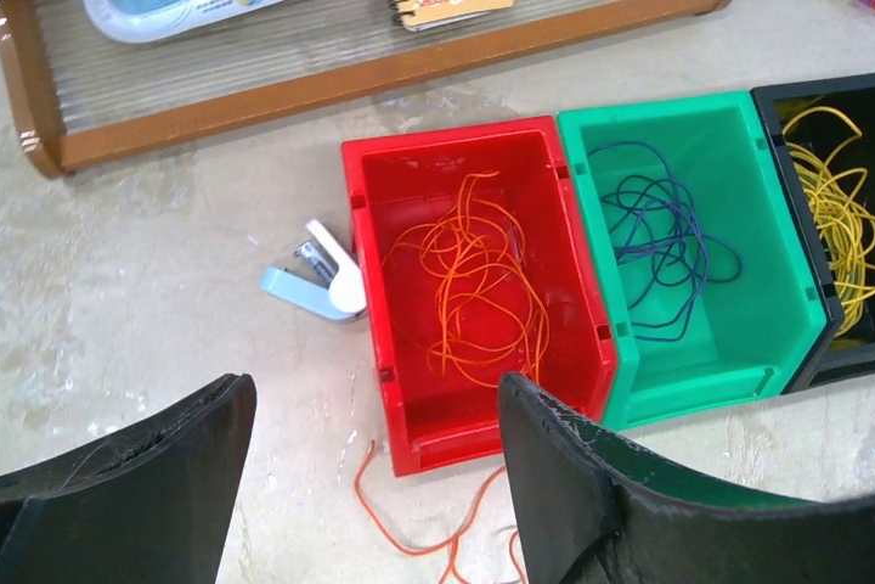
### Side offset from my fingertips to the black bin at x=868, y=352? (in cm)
29.2 centimeters right

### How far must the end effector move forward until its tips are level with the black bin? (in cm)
10.6 centimeters

